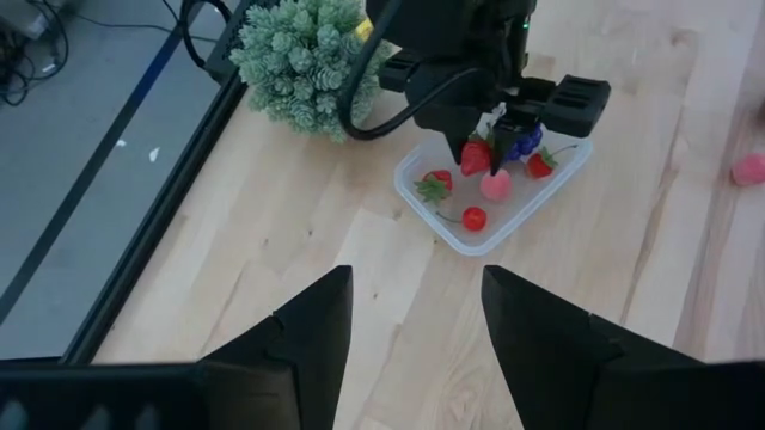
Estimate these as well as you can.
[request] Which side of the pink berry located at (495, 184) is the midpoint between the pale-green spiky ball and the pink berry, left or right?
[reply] left
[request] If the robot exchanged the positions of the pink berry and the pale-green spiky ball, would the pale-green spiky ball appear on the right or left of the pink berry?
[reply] right
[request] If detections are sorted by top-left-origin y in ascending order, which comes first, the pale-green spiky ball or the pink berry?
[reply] the pale-green spiky ball
